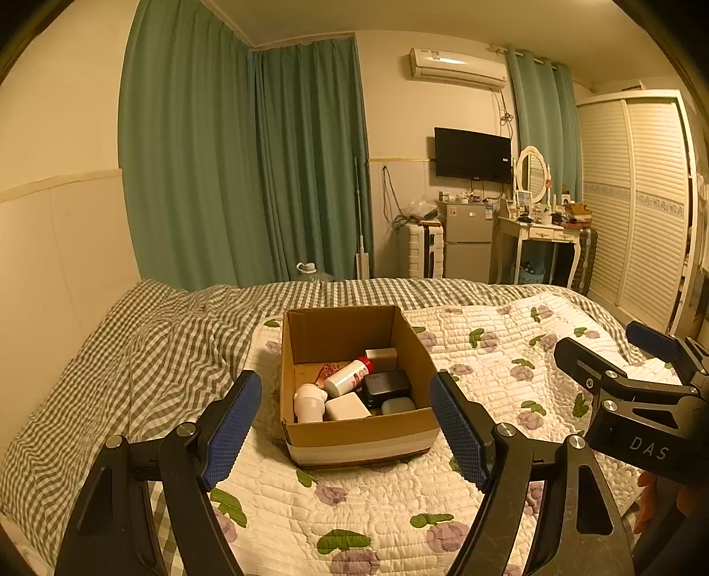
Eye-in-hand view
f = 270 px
Input: Distance from camera: which is greater, the white block seen at x=347, y=406 or the red cap seen at x=366, y=364?
Output: red cap
Input: Which one is deeper in the image, the open cardboard box seen at x=355, y=432 or the grey checked sheet seen at x=133, y=355?
Output: grey checked sheet
Input: Determine whether the white cup seen at x=309, y=401 is located at a distance greater than 200 mm from the camera.
Output: yes
Input: Estimate the distance between the camera and the black case seen at x=387, y=387. [millimeters] Leave out the unit.
Output: 371
Input: Distance from the spot at x=514, y=213 to the grey checked sheet seen at x=133, y=355? [millimeters] Leave out the unit.
Output: 2397
Input: What's the distance to the spot at x=288, y=252 from the camera position? [millimeters] Leave out the unit.
Output: 2369
Input: What's the distance from my viewpoint to the spot at x=445, y=91? [millimeters] Leave out the unit.
Output: 1670
